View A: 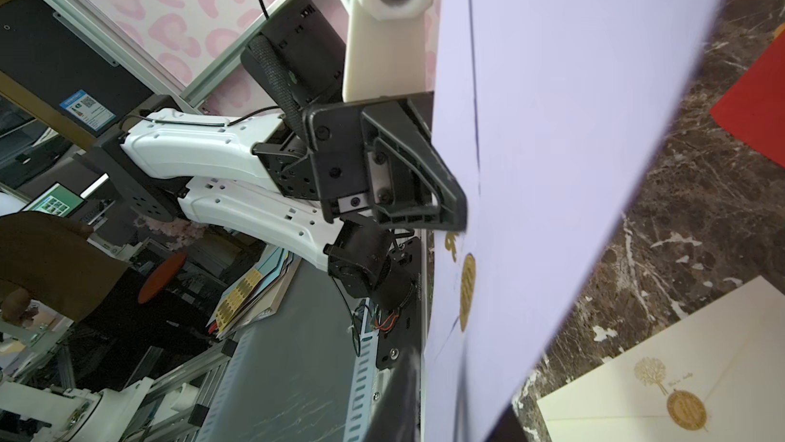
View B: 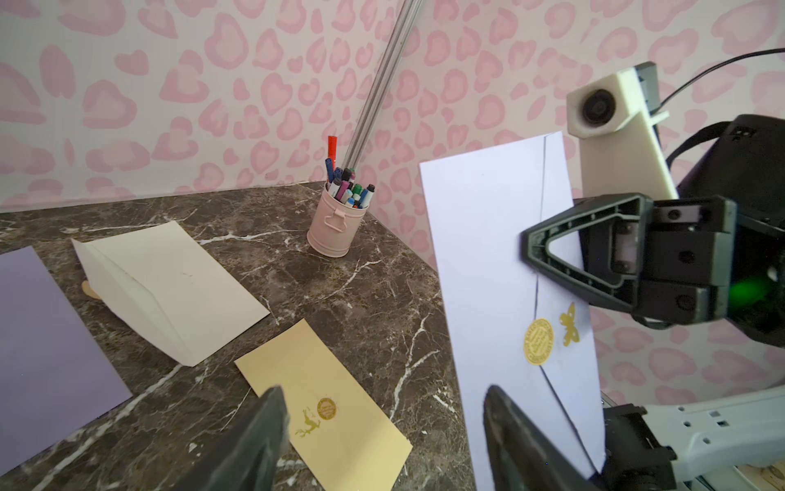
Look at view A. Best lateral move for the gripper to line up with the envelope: right.
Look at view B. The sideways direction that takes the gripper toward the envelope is left.
